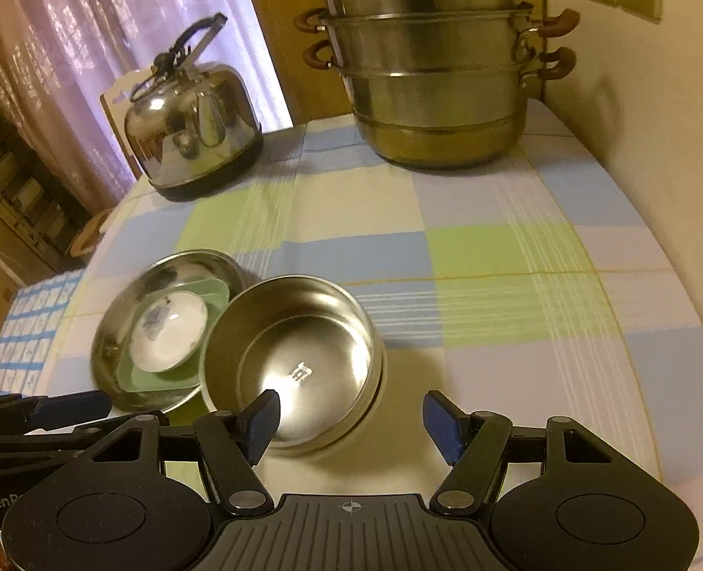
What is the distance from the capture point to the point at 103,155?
4.860ft

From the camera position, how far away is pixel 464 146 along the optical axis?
39.9cm

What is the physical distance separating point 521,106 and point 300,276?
0.369 meters

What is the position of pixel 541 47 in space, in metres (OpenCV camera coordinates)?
(0.347, -0.447, 0.476)

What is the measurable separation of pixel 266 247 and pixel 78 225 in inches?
86.78

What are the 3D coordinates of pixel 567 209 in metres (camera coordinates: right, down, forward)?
(0.257, -0.095, 0.362)

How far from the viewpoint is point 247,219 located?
1.533 feet

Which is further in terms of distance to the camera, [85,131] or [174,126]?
[85,131]

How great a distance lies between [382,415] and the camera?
0.263 metres

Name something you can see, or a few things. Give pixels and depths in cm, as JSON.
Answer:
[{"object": "steel plate", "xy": [181, 274], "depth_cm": 38.8}, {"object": "steel bowl", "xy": [300, 354], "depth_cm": 24.7}]

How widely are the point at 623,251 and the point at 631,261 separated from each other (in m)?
0.016

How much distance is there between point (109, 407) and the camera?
179 millimetres

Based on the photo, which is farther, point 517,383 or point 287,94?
point 287,94

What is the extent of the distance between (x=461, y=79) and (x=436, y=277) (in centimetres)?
22.7

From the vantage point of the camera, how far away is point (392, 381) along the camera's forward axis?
0.280 metres

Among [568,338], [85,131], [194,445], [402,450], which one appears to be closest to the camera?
[194,445]

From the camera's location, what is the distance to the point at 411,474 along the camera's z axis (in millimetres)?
228

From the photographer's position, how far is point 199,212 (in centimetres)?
51.2
